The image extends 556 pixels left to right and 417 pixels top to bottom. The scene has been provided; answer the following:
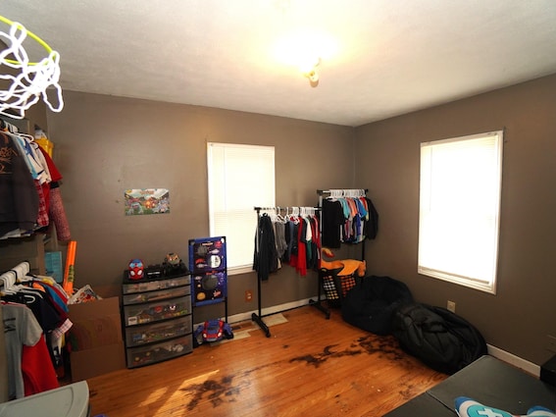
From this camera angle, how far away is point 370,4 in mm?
1374

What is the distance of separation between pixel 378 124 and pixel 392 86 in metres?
1.33

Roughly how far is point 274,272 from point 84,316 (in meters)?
1.95

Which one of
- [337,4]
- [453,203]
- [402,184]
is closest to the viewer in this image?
[337,4]

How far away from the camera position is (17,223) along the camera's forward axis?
1.55 metres

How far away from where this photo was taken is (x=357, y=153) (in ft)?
13.6

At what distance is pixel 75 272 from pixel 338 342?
2.77 meters

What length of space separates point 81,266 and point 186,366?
141cm

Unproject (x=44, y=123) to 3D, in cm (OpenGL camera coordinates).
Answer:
(-210, 77, -255)

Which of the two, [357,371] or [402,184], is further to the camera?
[402,184]

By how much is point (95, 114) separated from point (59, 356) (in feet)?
6.94

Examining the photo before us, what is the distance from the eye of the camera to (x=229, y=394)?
2.23 m

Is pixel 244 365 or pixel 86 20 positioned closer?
pixel 86 20

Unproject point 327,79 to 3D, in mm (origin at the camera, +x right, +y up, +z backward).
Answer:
(431, 1117, -2346)

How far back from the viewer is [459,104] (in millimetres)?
2799

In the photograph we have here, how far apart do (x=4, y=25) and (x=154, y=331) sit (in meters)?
2.52

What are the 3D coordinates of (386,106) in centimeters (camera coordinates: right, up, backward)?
(127, 118, -309)

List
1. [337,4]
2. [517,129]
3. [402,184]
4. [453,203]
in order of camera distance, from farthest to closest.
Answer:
[402,184] > [453,203] > [517,129] > [337,4]

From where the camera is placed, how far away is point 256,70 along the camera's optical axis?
85.3 inches

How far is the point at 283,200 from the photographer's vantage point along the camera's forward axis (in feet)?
12.1

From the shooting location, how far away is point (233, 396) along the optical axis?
7.22 feet

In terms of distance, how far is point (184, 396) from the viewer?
223cm

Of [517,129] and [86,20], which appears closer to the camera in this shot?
[86,20]
